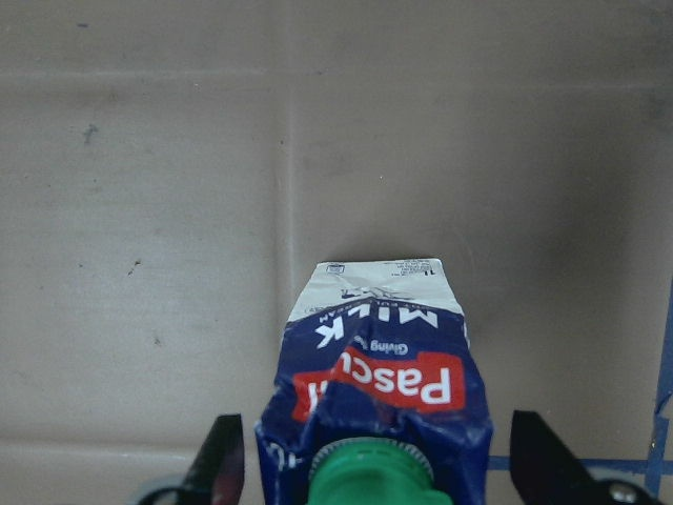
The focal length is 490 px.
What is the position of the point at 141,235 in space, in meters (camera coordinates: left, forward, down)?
(0.126, 0.304, -0.009)

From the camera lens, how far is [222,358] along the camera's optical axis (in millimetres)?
316

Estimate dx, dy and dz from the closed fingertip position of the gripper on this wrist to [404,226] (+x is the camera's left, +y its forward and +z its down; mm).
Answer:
(-27, 136, -74)

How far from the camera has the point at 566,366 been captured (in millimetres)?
307

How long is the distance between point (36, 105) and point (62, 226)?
0.074m

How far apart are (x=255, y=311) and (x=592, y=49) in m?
0.252

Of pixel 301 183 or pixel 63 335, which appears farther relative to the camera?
pixel 63 335

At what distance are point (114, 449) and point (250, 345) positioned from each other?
0.408 feet

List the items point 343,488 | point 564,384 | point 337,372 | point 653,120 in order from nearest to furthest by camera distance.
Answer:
point 343,488
point 337,372
point 653,120
point 564,384

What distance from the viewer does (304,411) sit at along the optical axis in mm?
136

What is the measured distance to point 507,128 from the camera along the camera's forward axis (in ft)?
0.928

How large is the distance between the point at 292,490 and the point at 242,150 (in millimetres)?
220

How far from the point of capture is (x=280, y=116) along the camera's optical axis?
0.944 feet

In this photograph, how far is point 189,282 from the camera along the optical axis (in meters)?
0.309

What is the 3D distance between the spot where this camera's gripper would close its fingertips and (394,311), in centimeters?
4.0

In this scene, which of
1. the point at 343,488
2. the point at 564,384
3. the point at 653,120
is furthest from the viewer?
the point at 564,384

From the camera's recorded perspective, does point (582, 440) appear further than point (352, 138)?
Yes

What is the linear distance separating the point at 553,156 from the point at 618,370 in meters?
0.142

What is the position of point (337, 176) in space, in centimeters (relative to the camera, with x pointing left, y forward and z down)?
(0.4, 29.2, -4.4)

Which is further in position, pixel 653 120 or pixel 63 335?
pixel 63 335

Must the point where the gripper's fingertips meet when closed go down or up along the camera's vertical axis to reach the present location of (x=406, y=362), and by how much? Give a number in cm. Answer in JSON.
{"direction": "up", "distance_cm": 2.6}

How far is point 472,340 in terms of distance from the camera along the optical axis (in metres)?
0.306

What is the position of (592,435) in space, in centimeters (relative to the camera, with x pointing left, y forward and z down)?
(-16.2, 31.4, 12.0)

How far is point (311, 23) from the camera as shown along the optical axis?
0.278 meters

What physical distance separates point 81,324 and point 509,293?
275 mm

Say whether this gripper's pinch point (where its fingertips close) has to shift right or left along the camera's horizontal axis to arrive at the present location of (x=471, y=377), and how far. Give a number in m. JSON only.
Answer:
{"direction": "right", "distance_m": 0.026}

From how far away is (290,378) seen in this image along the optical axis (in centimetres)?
15.0
